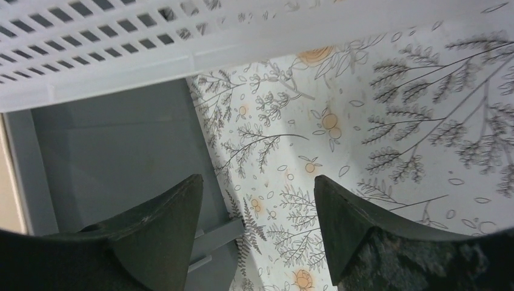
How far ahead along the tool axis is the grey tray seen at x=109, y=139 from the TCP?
0.07 metres in the pointing direction.
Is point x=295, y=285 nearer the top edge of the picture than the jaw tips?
No.
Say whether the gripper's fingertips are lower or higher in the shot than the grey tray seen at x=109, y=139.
The gripper's fingertips are lower in the shot.
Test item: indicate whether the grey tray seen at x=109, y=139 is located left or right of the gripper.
left
